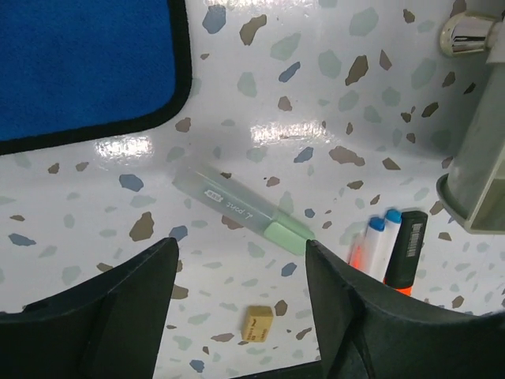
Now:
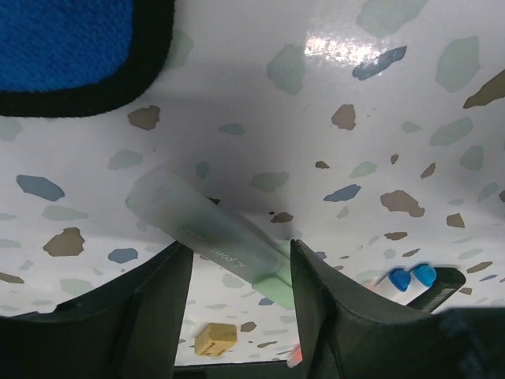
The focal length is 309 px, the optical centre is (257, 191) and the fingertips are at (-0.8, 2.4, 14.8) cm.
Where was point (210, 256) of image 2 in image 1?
[230, 214]
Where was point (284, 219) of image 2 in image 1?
[274, 182]
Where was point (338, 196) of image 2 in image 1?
[302, 157]
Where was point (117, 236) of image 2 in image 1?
[173, 216]
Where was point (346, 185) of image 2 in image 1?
[303, 148]
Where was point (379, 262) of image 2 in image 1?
[356, 213]
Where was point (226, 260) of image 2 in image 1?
[239, 212]
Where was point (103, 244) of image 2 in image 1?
[165, 224]
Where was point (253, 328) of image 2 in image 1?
[286, 309]
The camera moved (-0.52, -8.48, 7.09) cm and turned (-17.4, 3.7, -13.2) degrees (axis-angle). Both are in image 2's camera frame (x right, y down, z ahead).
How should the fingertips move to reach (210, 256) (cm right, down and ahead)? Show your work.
In image 1: (230, 214)
Lens distortion: small
Without the rotation = (230, 214) rotated by (17.4, -3.7, 13.2) degrees = (215, 110)
Shift in y = 110 - 256 = -146 px
Pixels from centre = 110 - 191 = -81 px
Depth = (focal length × move down - pixels from centre × move ahead) / shift = (309 × (-8.48) - (-81) × 7.09) / (-146) = (-2620.32 - (-574.29)) / (-146) = -2046.03 / (-146) = 14.0 cm
Right of the camera = (x - centre x) × depth / focal length = (210 - 257) × 14.0 / 309 = -2.1 cm
Down from the camera = (y - centre y) × depth / focal length = (256 - 191) × 14.0 / 309 = 2.9 cm
From the fingertips = (right, down, depth) - fingertips = (-2.1, 2.9, 14.0) - (-0.8, 2.4, 14.8) = (-1.3, 0.5, -0.8) cm
Between the fingers? yes
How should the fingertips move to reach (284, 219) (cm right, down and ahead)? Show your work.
In image 1: (274, 182)
Lens distortion: small
Without the rotation = (274, 182) rotated by (17.4, -3.7, 13.2) degrees = (267, 87)
Shift in y = 87 - 219 = -132 px
Pixels from centre = 87 - 191 = -104 px
Depth = (focal length × move down - pixels from centre × move ahead) / shift = (309 × (-8.48) - (-104) × 7.09) / (-132) = (-2620.32 - (-737.36)) / (-132) = -1882.96 / (-132) = 14.3 cm
Right of the camera = (x - centre x) × depth / focal length = (284 - 257) × 14.3 / 309 = 1.2 cm
Down from the camera = (y - centre y) × depth / focal length = (219 - 191) × 14.3 / 309 = 1.3 cm
From the fingertips = (right, down, depth) - fingertips = (1.2, 1.3, 14.3) - (-0.8, 2.4, 14.8) = (2.0, -1.1, -0.5) cm
Between the fingers? maybe
